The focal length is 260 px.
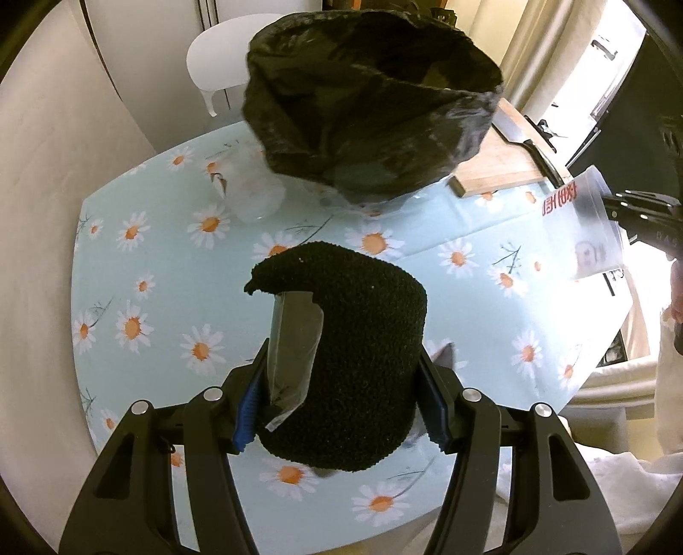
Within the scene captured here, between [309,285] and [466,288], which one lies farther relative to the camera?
[466,288]

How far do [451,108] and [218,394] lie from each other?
196 mm

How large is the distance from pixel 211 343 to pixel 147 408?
197 mm

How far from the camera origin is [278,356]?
0.081 meters

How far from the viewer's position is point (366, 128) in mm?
154

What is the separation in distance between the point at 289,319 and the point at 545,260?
15.58 inches

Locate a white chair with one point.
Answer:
(218, 60)

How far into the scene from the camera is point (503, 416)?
0.066 meters

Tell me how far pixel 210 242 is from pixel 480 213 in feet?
1.150

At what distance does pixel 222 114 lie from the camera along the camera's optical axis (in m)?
0.752

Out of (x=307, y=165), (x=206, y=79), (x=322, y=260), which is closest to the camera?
(x=322, y=260)

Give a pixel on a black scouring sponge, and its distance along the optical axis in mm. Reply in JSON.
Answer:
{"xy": [354, 354], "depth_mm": 84}

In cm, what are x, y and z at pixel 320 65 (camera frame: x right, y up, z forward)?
(-1.2, 12.5, 11.7)

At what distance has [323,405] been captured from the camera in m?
0.080

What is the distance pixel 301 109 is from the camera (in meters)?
0.148

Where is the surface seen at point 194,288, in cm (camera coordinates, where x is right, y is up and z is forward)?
(-16.2, -1.1, 25.9)

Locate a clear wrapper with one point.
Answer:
(295, 342)

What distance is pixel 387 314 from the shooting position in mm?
91

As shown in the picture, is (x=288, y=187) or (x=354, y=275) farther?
(x=288, y=187)

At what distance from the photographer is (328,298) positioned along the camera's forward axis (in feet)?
0.280

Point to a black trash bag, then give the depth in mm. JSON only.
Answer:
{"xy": [372, 103], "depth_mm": 135}
